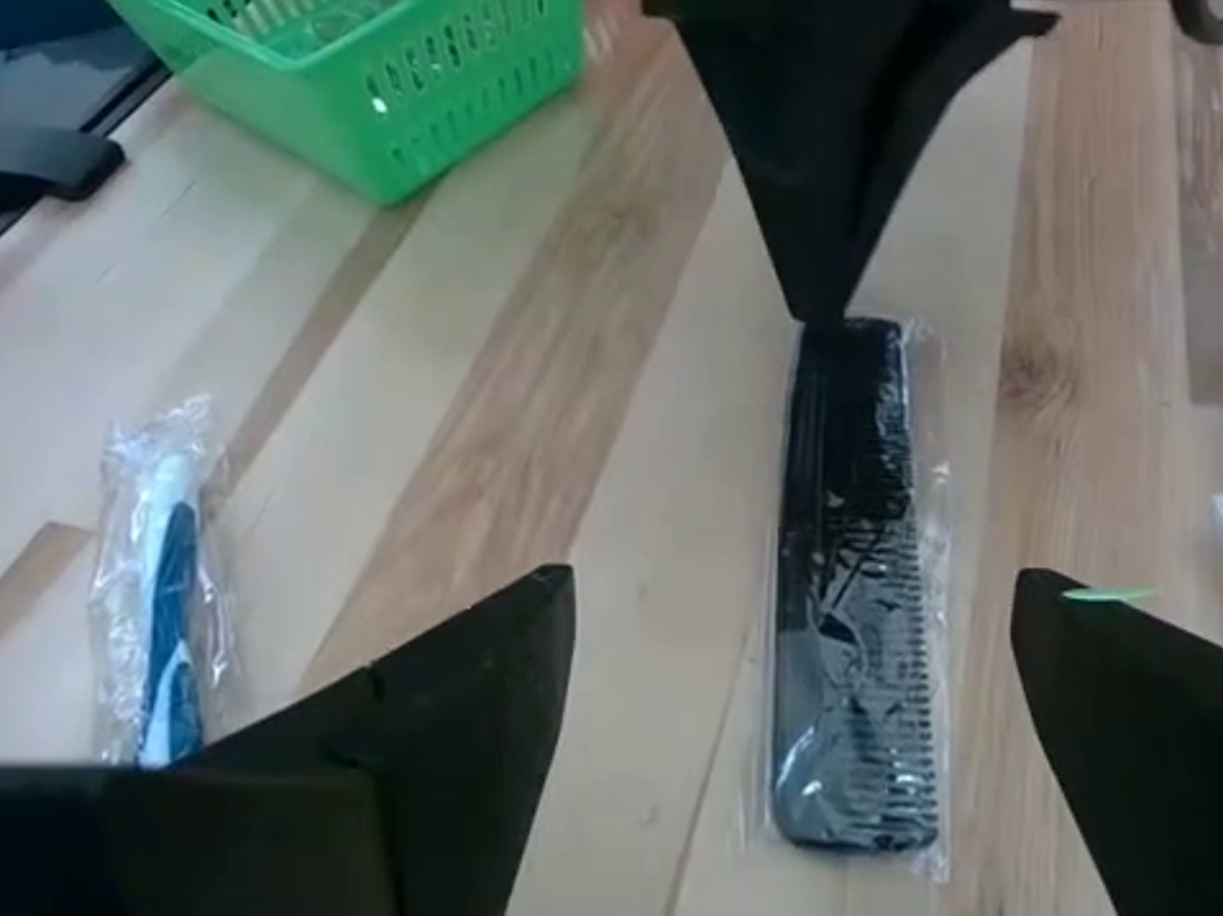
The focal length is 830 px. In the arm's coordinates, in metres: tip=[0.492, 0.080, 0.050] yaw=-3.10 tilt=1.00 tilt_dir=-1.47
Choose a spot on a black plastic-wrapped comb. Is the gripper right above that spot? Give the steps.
Black plastic-wrapped comb: at (855, 763)
Spot straight below the gripper: (801, 747)
Gap right in the image ~ 0.010 m
Gap up in the image ~ -0.003 m
Image right, in the arm's axes = (cos(yaw), sin(yaw)) = (cos(-3.10), sin(-3.10)) = (-0.999, -0.042)
Image up, in the arm's axes = (-sin(yaw), cos(yaw)) = (0.042, -0.999)
Move = gap right * image right + gap up * image up = 0.010 * (-0.999, -0.042) + (-0.003) * (0.042, -0.999) = (-0.010, 0.003) m
Goal = tip + move = (0.492, 0.080) + (-0.010, 0.003) = (0.482, 0.083) m
Distance to move = sqrt((-0.010)**2 + 0.003**2) = 0.010 m
Lined up (within 0.02 m)? 0.010 < 0.02, so yes
